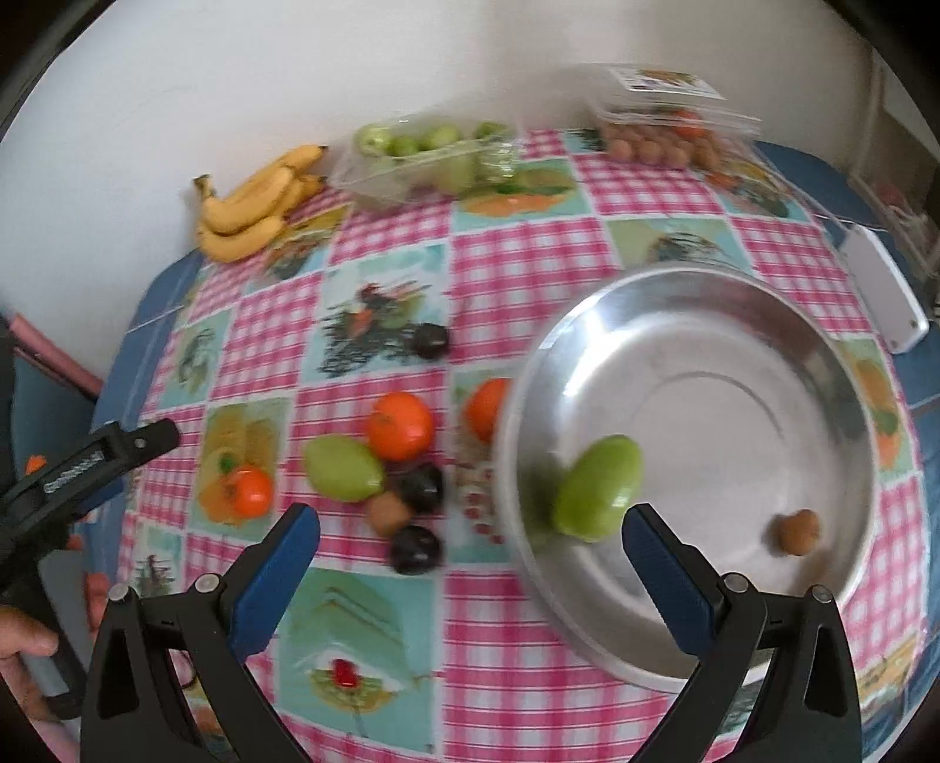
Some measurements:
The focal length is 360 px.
Query: Which edge of the photo, right or left, is the metal plate at pixel x=707, y=469 nearer to?
Result: Right.
Query: Between the orange at pixel x=401, y=426 and the green mango, which would min() with key set to pixel x return, the green mango or the orange at pixel x=401, y=426?
Result: The orange.
Query: Slicing the image top to bottom at a point between the orange at pixel x=401, y=426 and the green mango, would the orange at pixel x=401, y=426 be in the right or left half?
Result: Left.
Query: If the metal plate at pixel x=707, y=469 must end up exactly halfway across the photo, which way does it travel, left or right?
Result: Left.
